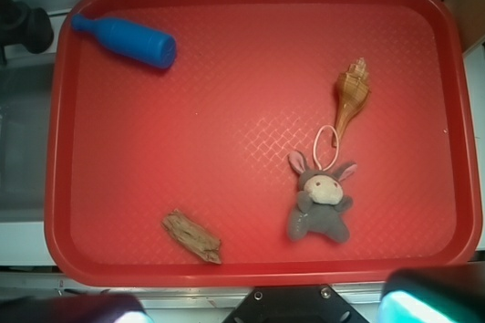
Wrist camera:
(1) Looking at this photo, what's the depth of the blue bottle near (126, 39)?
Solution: 27.3 cm
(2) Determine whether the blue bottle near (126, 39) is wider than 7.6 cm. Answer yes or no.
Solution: No
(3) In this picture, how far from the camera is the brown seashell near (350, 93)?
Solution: 27.2 cm
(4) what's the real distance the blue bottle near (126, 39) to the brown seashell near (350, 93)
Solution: 21.5 cm
